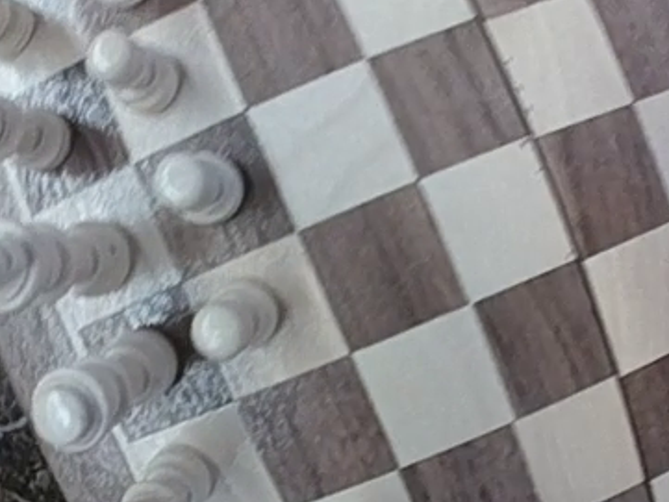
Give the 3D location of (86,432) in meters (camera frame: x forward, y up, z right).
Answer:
(0.100, -0.030, -0.043)

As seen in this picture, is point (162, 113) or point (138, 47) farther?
point (162, 113)

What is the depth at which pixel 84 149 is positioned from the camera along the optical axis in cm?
14.5

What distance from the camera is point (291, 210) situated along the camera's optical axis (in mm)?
144

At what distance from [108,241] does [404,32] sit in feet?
0.270

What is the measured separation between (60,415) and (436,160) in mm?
95

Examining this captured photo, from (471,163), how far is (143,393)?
89mm

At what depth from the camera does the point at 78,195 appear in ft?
0.478

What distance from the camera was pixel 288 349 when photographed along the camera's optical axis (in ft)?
0.474

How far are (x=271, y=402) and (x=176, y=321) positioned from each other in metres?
0.029

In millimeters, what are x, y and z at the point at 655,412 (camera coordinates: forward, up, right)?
(142, -39, 81)

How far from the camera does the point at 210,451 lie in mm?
146

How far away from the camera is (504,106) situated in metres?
0.142

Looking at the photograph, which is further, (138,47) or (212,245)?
(212,245)

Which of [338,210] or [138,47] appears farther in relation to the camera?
[338,210]

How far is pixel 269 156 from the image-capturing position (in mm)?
144

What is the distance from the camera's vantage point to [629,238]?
5.58 inches

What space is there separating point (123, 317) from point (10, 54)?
7.4 centimetres

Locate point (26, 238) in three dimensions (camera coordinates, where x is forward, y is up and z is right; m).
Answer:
(0.101, 0.003, -0.053)

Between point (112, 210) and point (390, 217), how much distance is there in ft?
0.215

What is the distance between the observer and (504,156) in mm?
142
